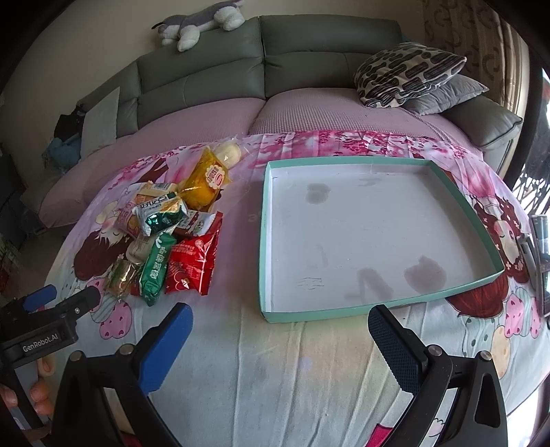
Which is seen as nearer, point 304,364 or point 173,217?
point 304,364

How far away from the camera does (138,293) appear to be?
0.215 metres

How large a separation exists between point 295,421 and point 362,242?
0.196 meters

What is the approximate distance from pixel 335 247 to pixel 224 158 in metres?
0.252

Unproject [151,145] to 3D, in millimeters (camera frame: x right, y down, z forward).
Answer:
(-436, -332, 573)

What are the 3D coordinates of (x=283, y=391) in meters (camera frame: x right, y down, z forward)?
(0.004, 0.125, 0.145)

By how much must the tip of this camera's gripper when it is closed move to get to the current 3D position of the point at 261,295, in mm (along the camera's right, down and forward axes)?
(-16, 9, 49)

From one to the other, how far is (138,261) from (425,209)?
0.410 meters

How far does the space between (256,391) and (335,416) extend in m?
0.070

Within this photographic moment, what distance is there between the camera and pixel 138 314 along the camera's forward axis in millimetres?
204

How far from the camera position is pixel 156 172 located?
396mm

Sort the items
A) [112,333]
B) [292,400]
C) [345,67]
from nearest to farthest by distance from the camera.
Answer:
[292,400]
[112,333]
[345,67]

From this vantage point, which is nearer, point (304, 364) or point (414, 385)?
point (414, 385)

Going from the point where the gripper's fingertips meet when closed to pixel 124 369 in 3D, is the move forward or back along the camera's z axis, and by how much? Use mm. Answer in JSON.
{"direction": "back", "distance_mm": 80}

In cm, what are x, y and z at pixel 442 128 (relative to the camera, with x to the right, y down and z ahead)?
(51.6, -36.2, 44.2)

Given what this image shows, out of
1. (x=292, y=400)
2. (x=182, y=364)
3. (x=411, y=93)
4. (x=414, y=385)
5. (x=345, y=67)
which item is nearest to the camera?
(x=414, y=385)

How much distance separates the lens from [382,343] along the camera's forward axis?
8.5 cm

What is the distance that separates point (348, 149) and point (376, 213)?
0.177m

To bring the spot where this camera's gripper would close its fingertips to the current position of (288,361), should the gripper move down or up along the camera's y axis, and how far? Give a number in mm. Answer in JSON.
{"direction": "down", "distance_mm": 66}

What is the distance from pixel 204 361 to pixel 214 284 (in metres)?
0.085

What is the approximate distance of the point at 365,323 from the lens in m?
0.174

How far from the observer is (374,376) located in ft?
0.463

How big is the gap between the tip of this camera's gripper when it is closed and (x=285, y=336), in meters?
0.068

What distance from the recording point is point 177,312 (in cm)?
9.1

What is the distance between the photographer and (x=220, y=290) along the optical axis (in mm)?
217

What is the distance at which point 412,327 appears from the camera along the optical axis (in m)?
0.161
